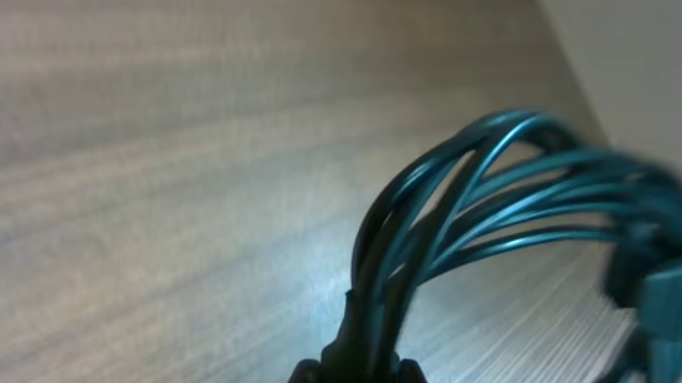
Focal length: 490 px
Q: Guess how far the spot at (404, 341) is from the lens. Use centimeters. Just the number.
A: 39.1
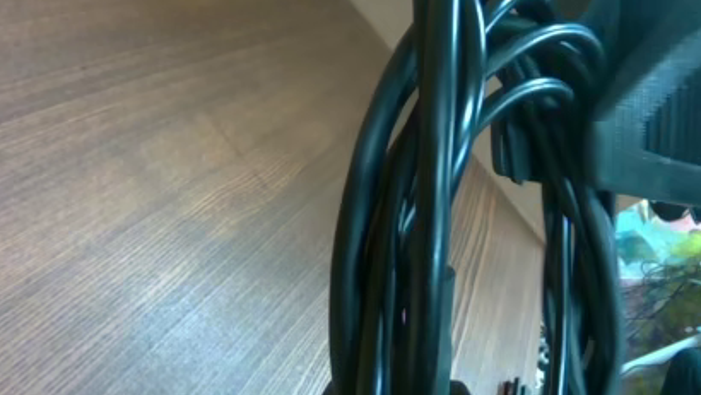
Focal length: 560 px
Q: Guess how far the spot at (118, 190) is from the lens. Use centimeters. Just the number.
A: 40.7
